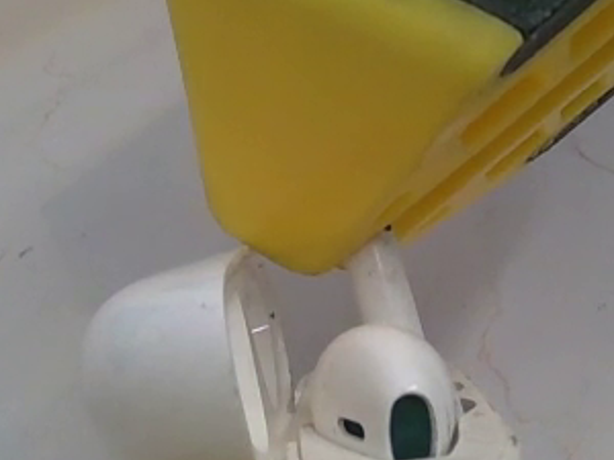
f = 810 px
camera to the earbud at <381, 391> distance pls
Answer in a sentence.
The photo places the earbud at <381, 391> at a depth of 0.067 m.
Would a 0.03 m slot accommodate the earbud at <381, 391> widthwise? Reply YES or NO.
YES
